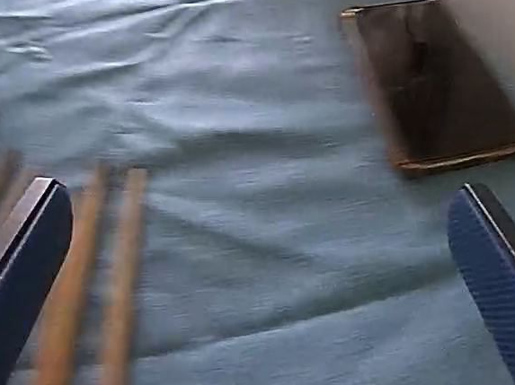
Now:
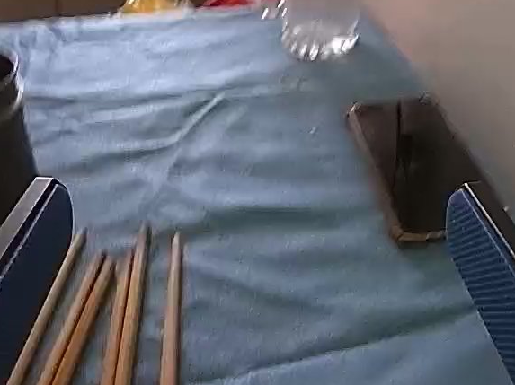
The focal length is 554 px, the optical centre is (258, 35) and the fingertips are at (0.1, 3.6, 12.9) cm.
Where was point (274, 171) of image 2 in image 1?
[256, 89]
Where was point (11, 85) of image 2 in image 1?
out of view
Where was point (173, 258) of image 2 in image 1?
[132, 197]
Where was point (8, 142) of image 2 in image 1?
out of view
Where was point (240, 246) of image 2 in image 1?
[212, 181]
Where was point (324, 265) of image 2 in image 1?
[312, 203]
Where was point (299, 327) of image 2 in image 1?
[277, 283]
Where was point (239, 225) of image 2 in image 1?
[212, 155]
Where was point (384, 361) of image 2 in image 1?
[377, 330]
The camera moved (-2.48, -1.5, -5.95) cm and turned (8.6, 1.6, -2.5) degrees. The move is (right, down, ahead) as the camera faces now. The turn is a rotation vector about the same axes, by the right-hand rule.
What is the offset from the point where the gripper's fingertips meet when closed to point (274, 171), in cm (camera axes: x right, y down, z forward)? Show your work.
Same point in image 1: (256, 89)
Lens distortion: small
Corrected for the turn = (256, 89) rotated by (-8.6, -1.6, 2.5) degrees = (236, 174)
Parallax in x = 236 − 274 = -38 px
Pixels from centre = 236 − 258 = -22 px
Depth = (focal length × move right − pixels from centre × move ahead) ÷ parallax = (554 × (-2.48) − (-22) × (-5.95)) ÷ (-38) = (-1373.92 − 130.9) ÷ (-38) = -1504.82 ÷ (-38) = 39.6 cm
Right of the camera ≈ 1.2 cm
Down from the camera ≈ 9.9 cm
From the fingertips = (right, down, depth) − fingertips = (1.2, 9.9, 39.6) − (0.1, 3.6, 12.9) = (1.1, 6.3, 26.7) cm
Between the fingers? no
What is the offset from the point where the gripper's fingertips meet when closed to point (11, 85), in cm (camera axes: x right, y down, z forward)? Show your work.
Same point in image 1: out of view, so can't triangulate
Depth ≈ 31.7 cm
Right of the camera ≈ -15.3 cm
Down from the camera ≈ 3.1 cm
From the fingertips = (right, down, depth) − fingertips = (-15.3, 3.1, 31.7) − (0.1, 3.6, 12.9) = (-15.4, -0.5, 18.8) cm
Between the fingers? no
